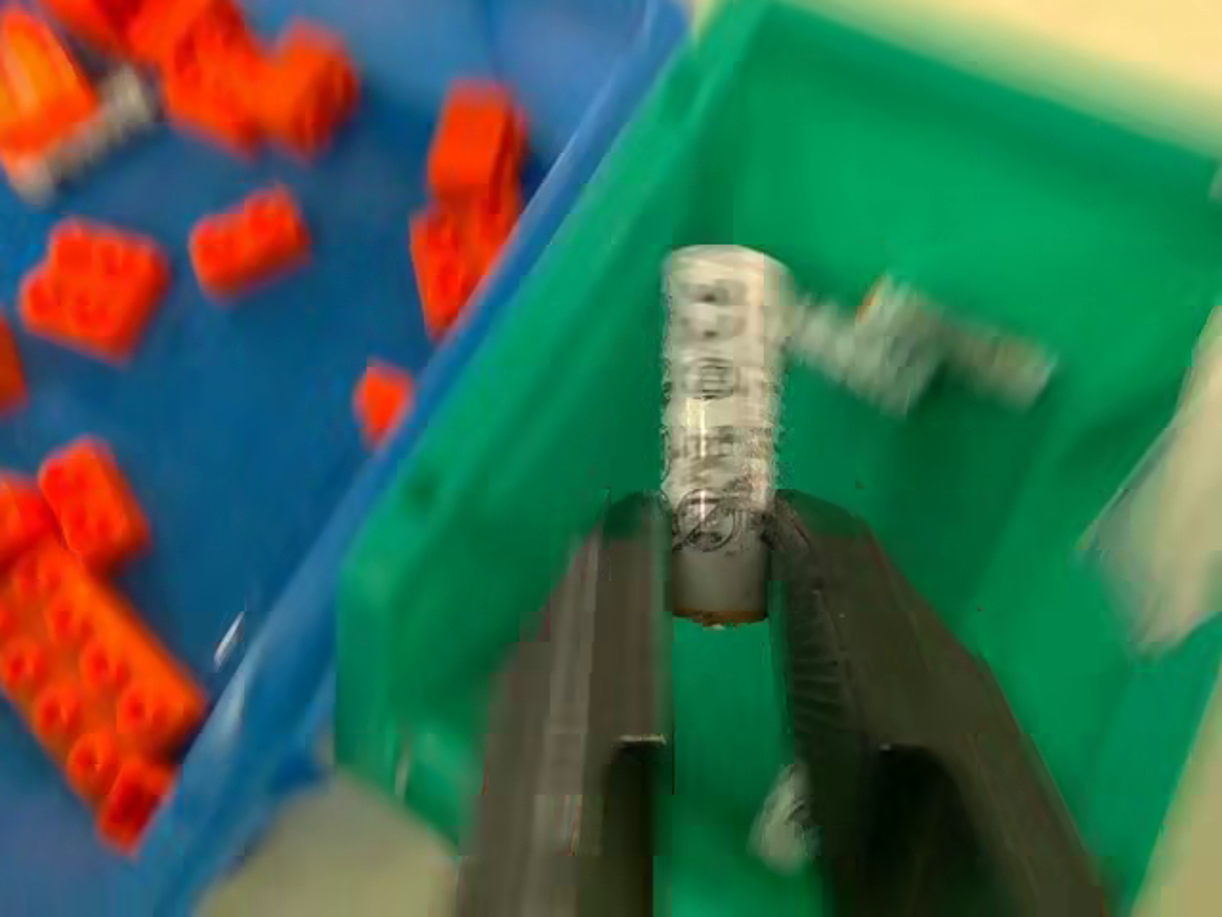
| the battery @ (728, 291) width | 1.5 centimetres |
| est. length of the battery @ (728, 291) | 5.2 centimetres |
